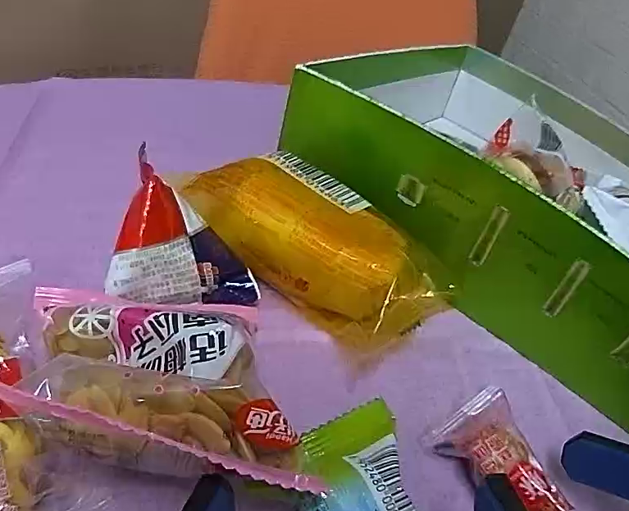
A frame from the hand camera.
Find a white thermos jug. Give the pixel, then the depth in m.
This photo doesn't show any white thermos jug.
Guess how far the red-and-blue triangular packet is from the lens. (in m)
0.166 metres
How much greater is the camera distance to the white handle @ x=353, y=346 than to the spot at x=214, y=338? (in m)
I don't see the white handle anywhere in the frame.
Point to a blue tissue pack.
There isn't a blue tissue pack in this view.
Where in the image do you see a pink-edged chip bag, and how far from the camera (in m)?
x=157, y=385, 0.115 metres
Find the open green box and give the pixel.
x=517, y=262
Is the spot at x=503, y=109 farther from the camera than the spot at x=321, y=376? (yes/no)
Yes
